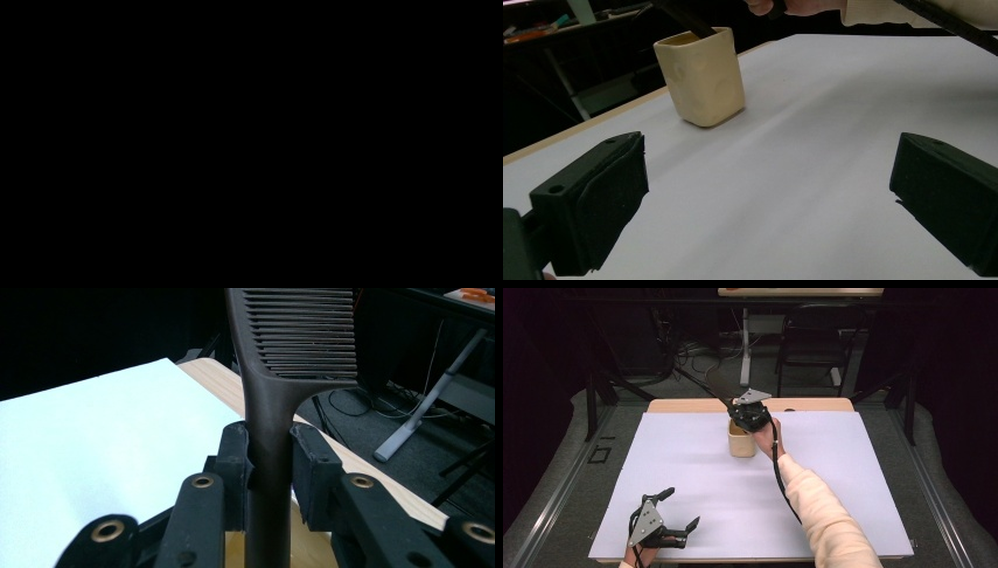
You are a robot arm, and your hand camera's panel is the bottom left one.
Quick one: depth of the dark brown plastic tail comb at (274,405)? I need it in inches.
The dark brown plastic tail comb at (274,405) sits about 3.3 inches away.
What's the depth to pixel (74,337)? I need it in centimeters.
Estimated at 79.1 centimeters.
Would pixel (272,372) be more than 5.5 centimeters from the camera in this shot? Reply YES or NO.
YES.
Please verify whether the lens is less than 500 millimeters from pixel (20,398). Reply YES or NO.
YES.
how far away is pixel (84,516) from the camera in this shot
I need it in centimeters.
Looks like 23.1 centimeters.
